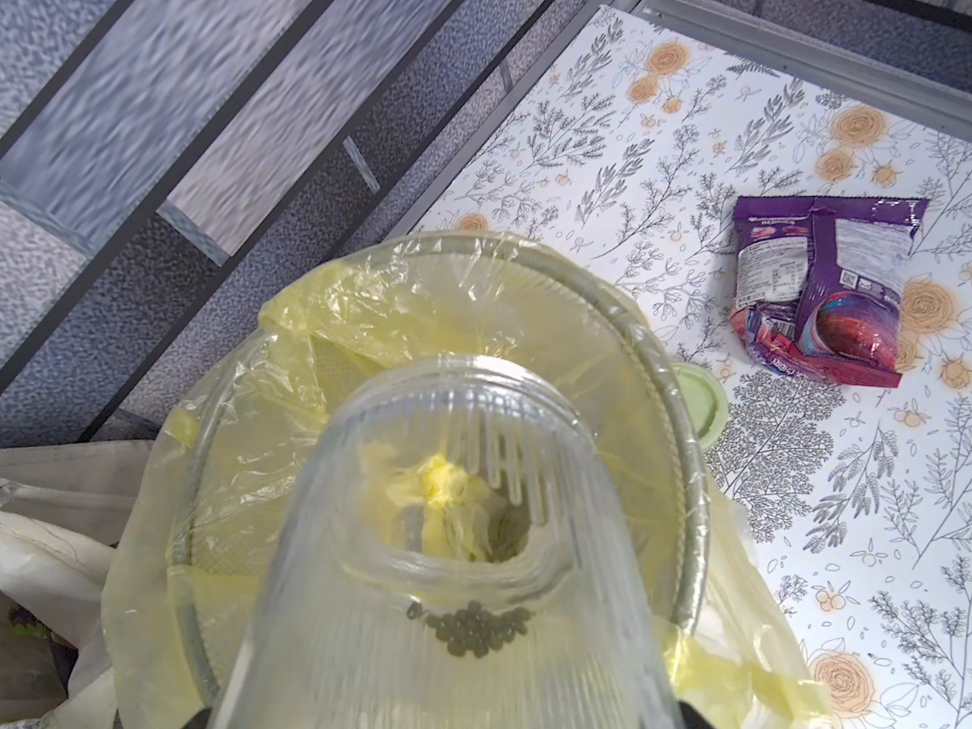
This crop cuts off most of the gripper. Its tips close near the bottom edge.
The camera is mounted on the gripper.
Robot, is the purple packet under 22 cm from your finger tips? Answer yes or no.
No.

